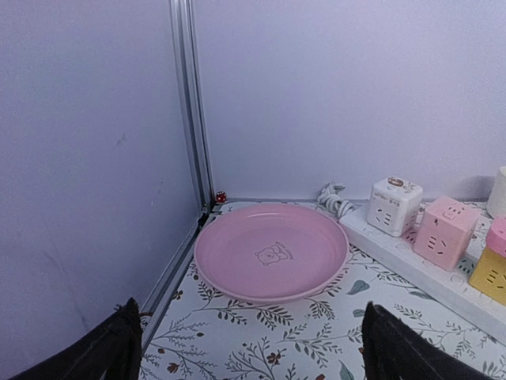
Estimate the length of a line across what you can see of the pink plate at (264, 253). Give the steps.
Actual size ≈ 19.0 cm
Edges: (194, 253), (345, 253)
Size in pixels = 345 − 194 = 151 px
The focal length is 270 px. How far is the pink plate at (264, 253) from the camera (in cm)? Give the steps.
Distance = focal length × actual size ÷ size in pixels = 270 × 19.0 ÷ 151 = 34.0 cm
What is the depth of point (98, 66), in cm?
24.6
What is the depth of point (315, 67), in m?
0.416
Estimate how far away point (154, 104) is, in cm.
36.9
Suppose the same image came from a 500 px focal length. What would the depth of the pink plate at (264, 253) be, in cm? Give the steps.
Distance = focal length × actual size ÷ size in pixels = 500 × 19.0 ÷ 151 = 62.9 cm
